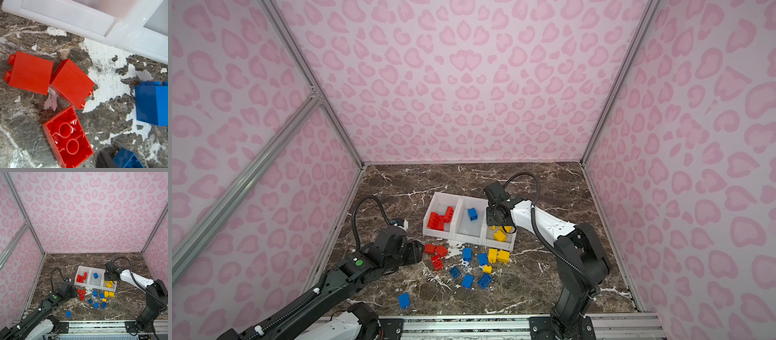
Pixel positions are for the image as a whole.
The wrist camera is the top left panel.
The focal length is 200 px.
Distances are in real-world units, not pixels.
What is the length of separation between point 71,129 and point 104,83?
0.230ft

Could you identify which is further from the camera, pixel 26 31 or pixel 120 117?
pixel 120 117

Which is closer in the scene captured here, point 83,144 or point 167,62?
point 83,144

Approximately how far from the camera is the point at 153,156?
0.927ft

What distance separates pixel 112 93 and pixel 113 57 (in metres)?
0.040

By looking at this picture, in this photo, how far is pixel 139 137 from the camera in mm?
273

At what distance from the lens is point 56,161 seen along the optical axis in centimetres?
22.0

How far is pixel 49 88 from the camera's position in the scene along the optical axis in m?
0.215

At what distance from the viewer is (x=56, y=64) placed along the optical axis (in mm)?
219

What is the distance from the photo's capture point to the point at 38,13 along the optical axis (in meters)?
0.172

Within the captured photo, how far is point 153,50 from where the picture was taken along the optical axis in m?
0.235

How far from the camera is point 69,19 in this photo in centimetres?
18.5

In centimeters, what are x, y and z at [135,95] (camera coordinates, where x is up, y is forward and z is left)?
(-1.1, 27.1, -5.8)

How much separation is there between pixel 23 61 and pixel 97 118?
0.107 m

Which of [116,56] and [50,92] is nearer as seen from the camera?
[50,92]

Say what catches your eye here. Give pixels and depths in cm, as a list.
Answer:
- loose red lego (67, 138): 20.6 cm

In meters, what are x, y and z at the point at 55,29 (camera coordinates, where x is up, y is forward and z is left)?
(0.056, 0.218, 0.032)
